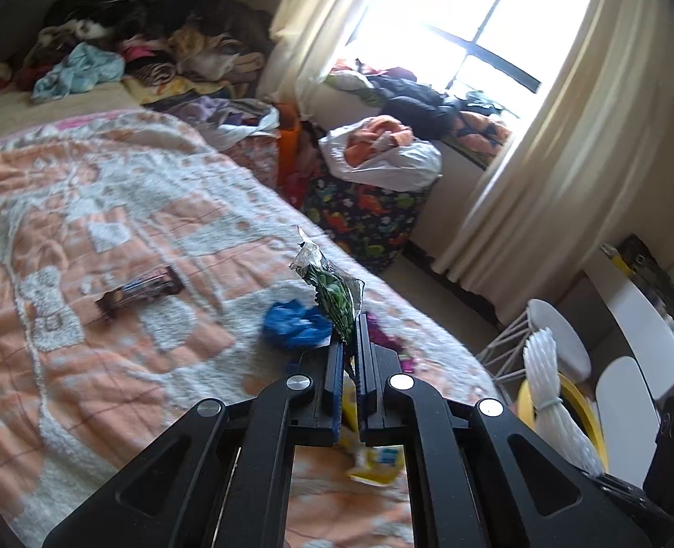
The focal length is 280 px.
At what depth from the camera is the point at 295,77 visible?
1.263 m

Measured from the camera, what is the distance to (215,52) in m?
1.016

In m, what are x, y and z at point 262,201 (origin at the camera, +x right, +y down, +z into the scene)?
(-0.105, -0.101, 0.380)

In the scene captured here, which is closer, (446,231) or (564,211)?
(564,211)

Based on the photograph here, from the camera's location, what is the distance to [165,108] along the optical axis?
0.998 metres

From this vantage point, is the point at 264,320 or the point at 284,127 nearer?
the point at 264,320

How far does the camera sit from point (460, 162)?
1.197 metres

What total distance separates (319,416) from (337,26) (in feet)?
5.531

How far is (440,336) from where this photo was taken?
0.341 meters

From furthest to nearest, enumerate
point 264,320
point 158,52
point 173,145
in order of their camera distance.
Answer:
1. point 158,52
2. point 173,145
3. point 264,320

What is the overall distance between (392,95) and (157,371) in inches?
60.08

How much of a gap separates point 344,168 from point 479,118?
0.790 meters

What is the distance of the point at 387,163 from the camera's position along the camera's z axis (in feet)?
3.194

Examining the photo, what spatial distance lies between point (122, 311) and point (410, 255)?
1433mm

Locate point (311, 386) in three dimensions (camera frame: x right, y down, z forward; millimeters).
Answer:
(-7, 32, 77)

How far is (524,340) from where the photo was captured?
0.724 meters

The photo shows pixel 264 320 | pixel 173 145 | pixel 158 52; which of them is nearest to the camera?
pixel 264 320

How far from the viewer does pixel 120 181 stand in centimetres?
28.5

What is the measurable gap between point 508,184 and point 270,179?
3.645ft

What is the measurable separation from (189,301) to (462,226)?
1201mm

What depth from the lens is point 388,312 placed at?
33.4 cm

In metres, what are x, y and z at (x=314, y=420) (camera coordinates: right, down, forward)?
(-0.006, 0.040, 0.070)

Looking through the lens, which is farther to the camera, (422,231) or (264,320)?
(422,231)
